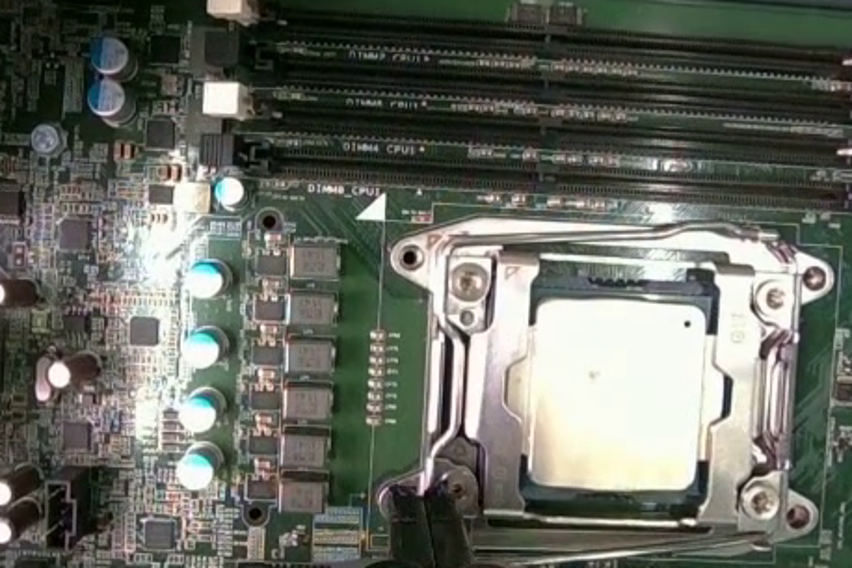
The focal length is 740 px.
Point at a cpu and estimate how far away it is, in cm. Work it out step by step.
Pixel: (616, 392)
Edge pixels: (607, 489), (615, 298)
Size in pixels = √((615 − 607)² + (489 − 298)²) = 191 px
Real size ≈ 4.3 cm
Distance = focal length × real size / size in pixels = 740 × 4.3 / 191 = 16.7 cm
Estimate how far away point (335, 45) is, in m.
0.17
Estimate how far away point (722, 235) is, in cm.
17.0
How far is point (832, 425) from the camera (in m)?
0.17
